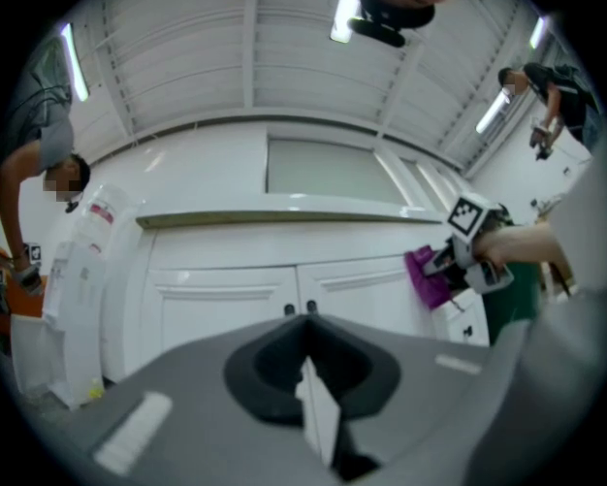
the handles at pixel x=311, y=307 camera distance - 0.226 m
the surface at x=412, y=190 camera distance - 1.394 m
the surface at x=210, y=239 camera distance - 0.254 m
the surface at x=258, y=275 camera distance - 0.241 m
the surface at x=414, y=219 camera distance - 0.364 m
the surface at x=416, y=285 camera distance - 0.269 m
